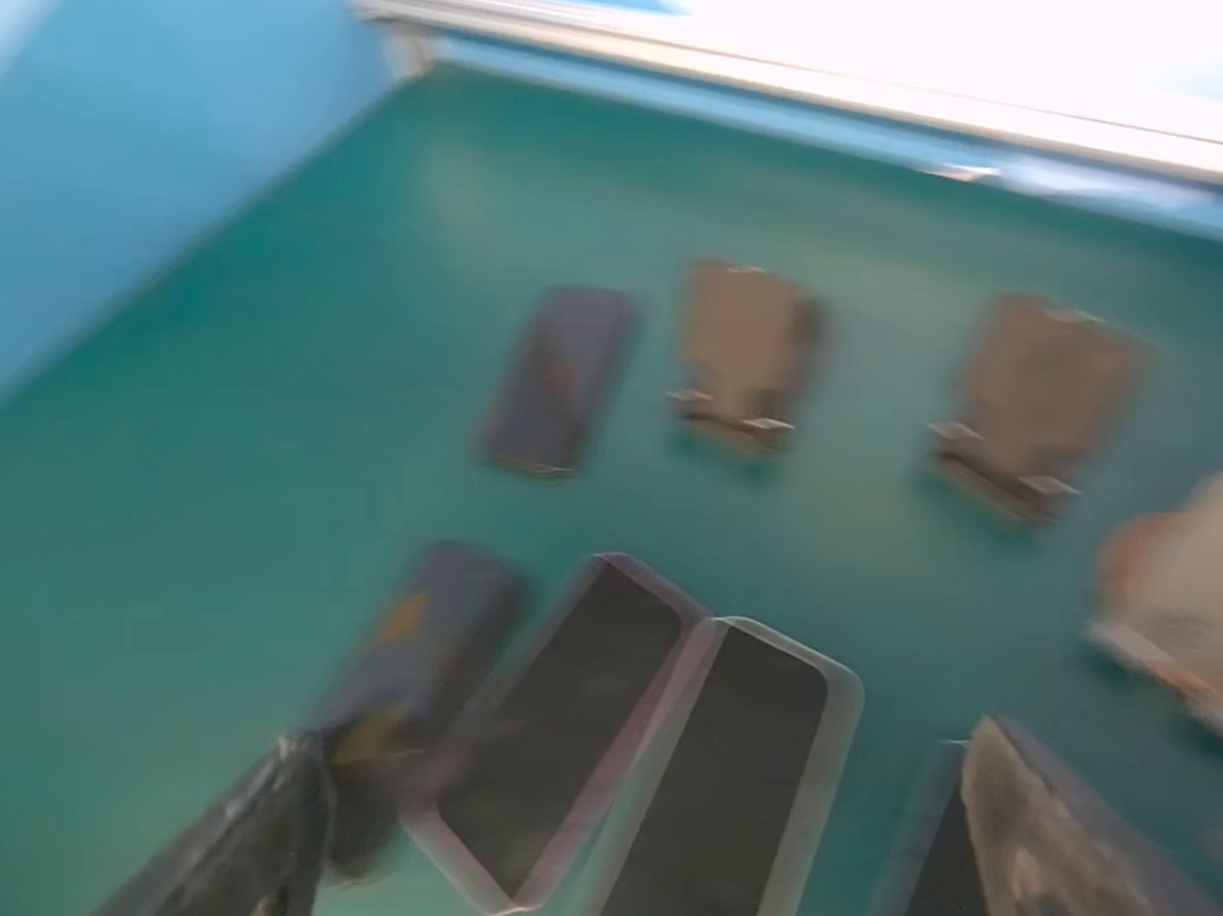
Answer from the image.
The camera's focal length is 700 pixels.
camera range to the phone at (515, 798): 33 centimeters.
the phone at (515, 798) real width: 8 centimeters.
